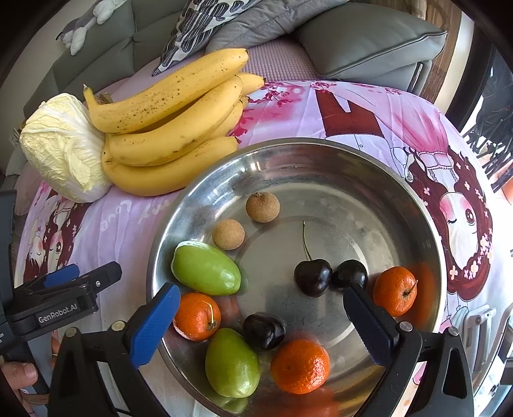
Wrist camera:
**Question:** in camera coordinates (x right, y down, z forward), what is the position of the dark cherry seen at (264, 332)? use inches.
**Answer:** (0.1, 2.8, 4.6)

